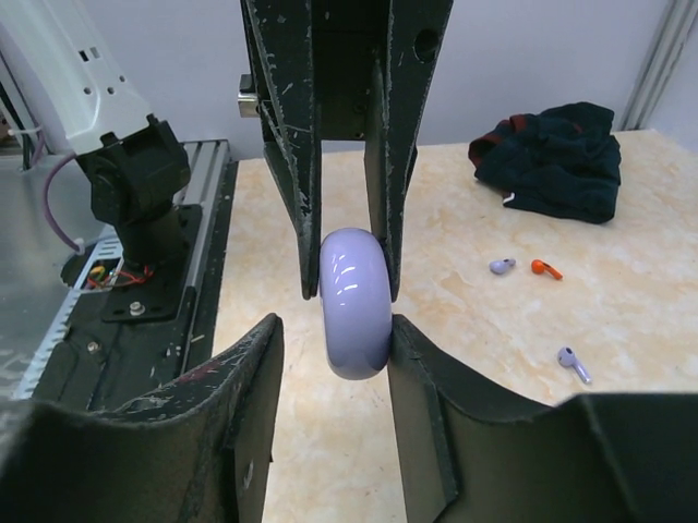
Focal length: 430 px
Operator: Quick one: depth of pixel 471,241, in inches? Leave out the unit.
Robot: 19.6
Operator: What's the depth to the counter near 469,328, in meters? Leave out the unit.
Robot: 0.397
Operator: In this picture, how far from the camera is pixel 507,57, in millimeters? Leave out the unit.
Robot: 684
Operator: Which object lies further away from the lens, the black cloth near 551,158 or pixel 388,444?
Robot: black cloth near 551,158
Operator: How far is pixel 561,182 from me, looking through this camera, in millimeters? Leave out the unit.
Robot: 525
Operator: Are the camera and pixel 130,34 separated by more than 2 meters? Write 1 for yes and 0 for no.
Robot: 0
